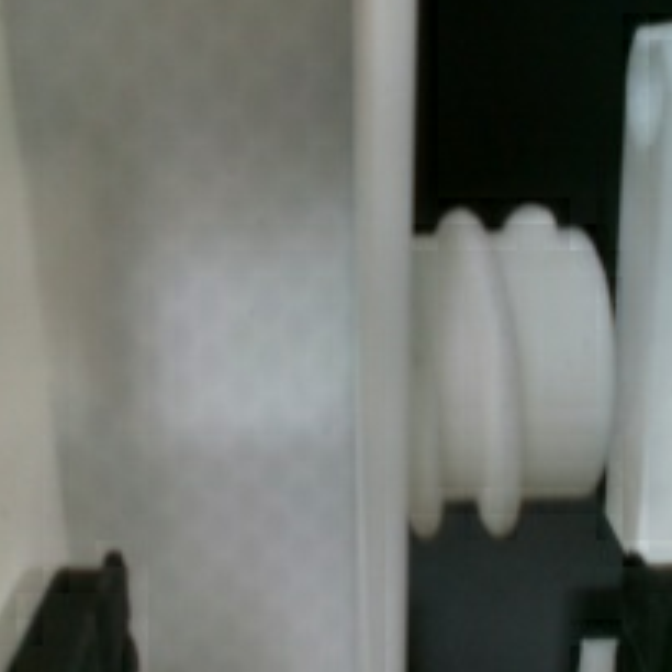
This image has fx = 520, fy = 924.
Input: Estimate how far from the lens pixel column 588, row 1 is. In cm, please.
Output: 9.0 cm
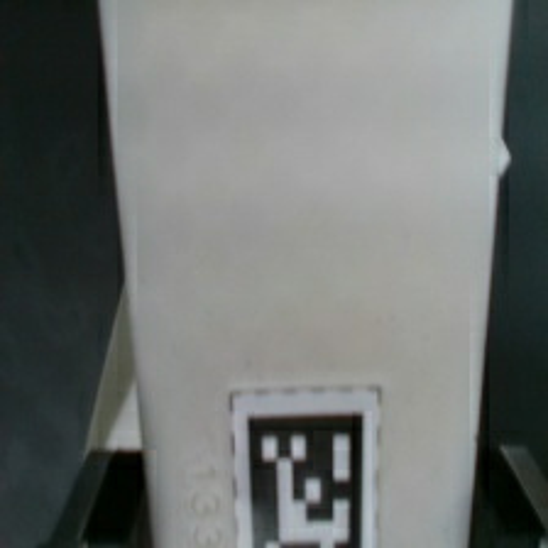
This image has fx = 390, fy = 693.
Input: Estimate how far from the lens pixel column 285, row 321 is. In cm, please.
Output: 6.4 cm
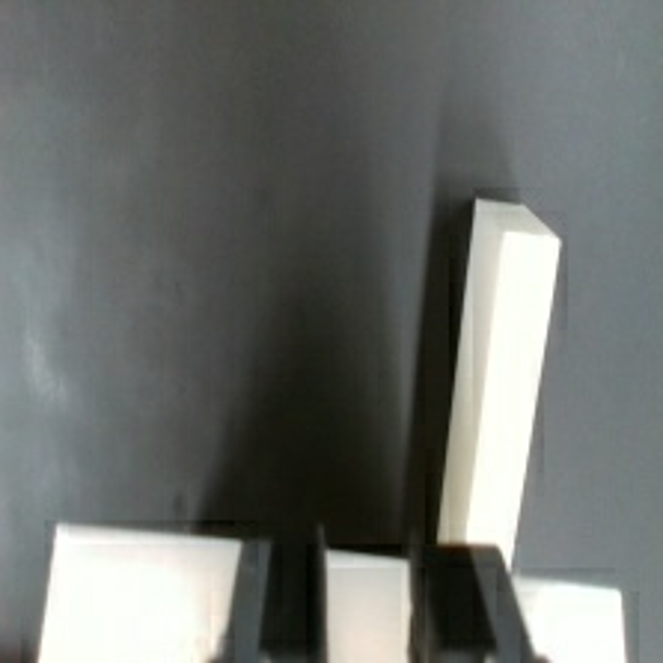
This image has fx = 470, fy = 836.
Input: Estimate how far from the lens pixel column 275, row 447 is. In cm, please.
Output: 21.0 cm
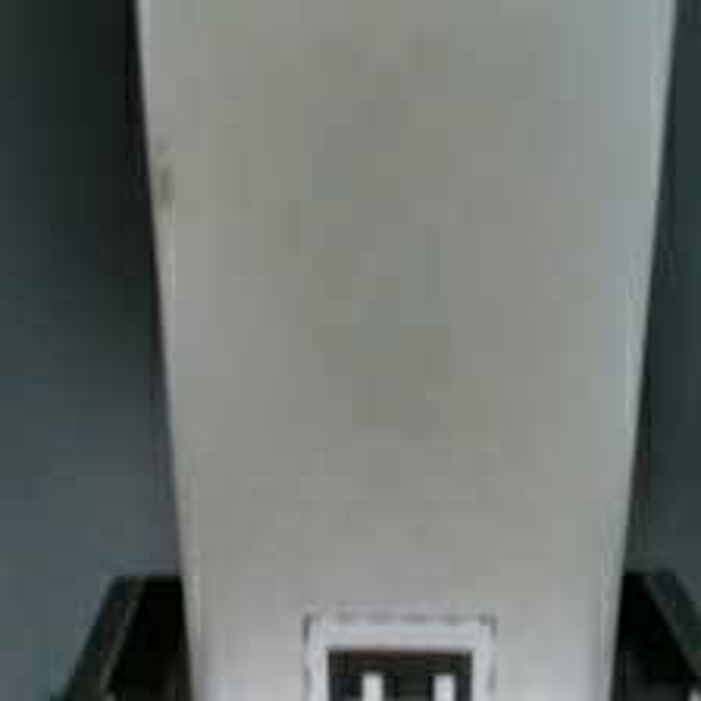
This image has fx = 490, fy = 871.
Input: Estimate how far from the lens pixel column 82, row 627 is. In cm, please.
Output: 10.7 cm
